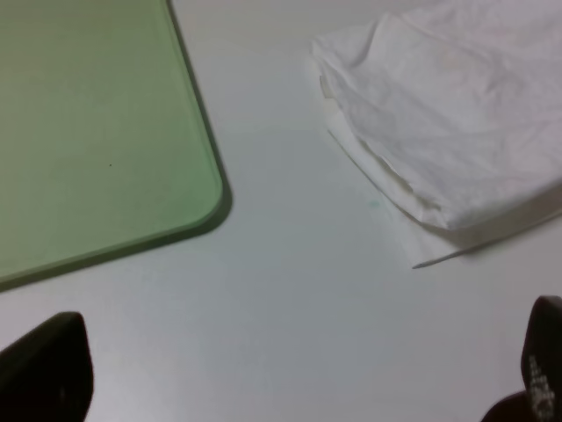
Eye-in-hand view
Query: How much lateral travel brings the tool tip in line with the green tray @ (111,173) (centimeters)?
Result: left by 14.3 centimeters
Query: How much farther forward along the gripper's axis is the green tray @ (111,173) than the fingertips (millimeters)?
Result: 313 millimeters
